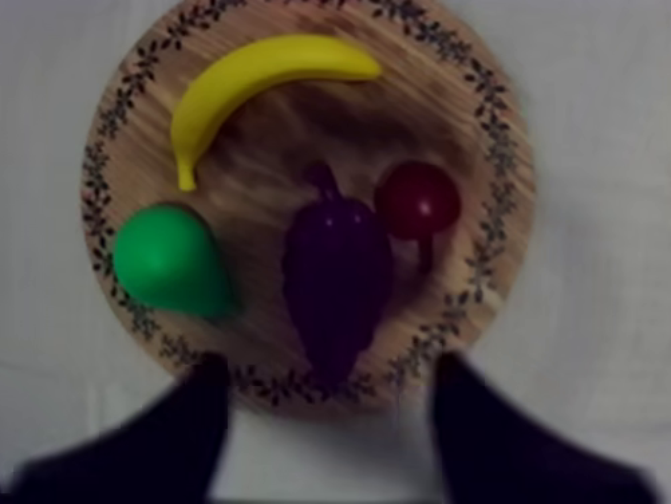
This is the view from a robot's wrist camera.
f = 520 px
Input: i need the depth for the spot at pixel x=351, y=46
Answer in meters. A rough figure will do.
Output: Somewhere near 0.29 meters.
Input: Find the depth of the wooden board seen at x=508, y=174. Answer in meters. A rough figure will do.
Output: I'd say 0.31 meters.
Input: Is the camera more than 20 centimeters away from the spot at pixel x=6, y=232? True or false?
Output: True
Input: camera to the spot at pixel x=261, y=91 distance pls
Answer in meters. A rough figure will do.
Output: Roughly 0.31 meters.
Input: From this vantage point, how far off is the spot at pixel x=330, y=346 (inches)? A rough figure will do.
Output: The depth is 12 inches.
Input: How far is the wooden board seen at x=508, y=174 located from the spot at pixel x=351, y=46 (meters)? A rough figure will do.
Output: Around 0.12 meters.
